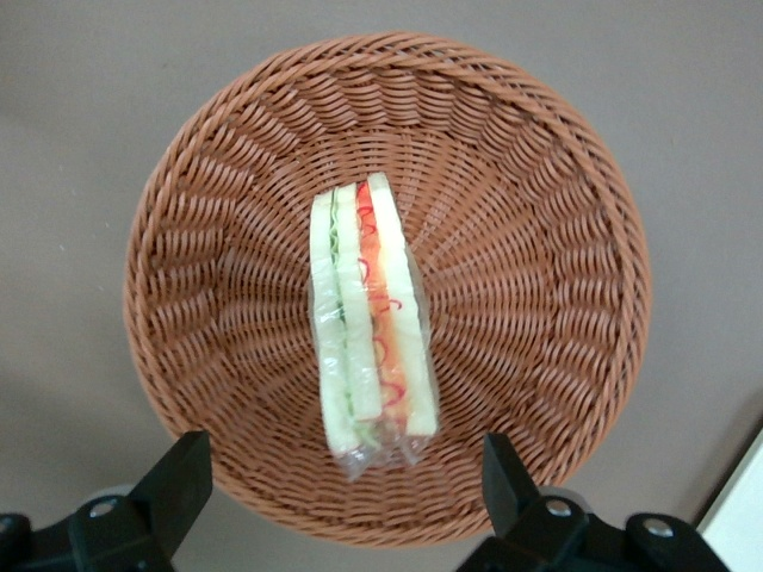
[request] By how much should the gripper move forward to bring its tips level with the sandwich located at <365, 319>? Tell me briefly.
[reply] Close to 5.5 cm.
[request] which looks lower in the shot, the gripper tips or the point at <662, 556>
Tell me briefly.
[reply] The point at <662, 556> is lower in the shot.
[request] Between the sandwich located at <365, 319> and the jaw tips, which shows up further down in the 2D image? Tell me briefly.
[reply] The jaw tips are further down in the 2D image.
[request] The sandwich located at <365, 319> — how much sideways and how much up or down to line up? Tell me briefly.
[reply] 0.4 cm right and 3.1 cm up, roughly.
